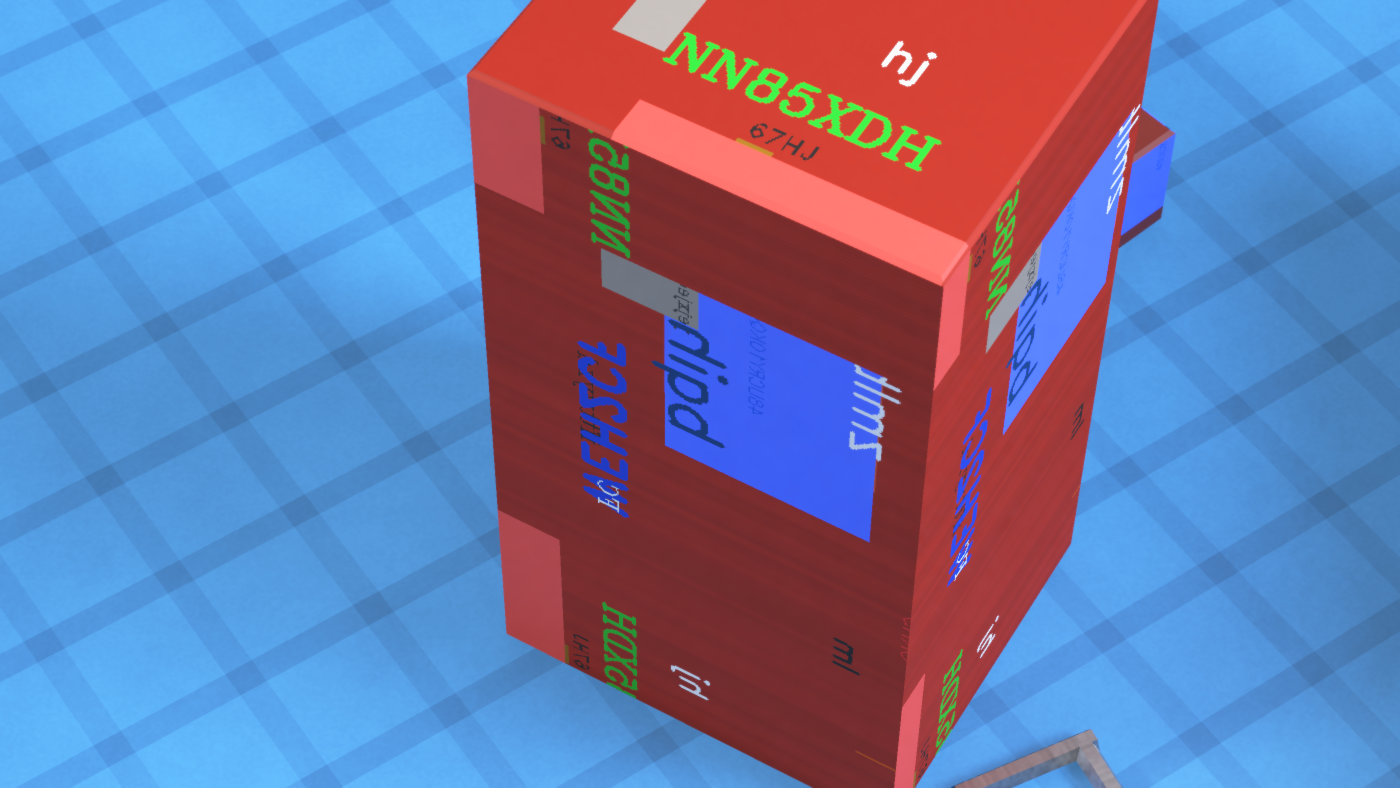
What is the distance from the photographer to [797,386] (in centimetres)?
44.4

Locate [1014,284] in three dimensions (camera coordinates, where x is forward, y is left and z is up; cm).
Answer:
(44.3, -4.2, 1.5)

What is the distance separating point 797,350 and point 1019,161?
1.54 inches

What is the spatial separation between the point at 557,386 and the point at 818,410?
0.155 ft

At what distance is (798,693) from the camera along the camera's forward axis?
0.50 m

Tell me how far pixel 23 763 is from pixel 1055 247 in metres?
0.18

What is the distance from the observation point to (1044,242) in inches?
17.62

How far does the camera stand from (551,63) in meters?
0.43

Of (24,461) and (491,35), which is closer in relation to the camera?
(24,461)

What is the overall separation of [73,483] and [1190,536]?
185mm

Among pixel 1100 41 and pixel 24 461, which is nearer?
pixel 1100 41

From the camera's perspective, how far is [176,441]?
0.56 metres

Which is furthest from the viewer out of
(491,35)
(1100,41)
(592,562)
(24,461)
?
(491,35)

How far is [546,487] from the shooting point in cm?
49.7

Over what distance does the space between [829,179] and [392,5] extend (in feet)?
0.72

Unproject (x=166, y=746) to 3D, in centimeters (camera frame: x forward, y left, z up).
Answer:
(52.3, 8.4, -5.5)

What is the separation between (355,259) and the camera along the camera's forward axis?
0.58 m

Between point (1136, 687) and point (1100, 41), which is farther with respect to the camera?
point (1136, 687)

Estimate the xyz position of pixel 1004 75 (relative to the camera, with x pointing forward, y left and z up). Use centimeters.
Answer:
(43.3, -4.0, 4.1)

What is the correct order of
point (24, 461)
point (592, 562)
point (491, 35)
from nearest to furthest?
point (592, 562) → point (24, 461) → point (491, 35)

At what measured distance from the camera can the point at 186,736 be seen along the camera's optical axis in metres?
0.53

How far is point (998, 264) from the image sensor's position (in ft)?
1.41

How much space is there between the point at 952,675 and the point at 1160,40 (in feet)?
0.53
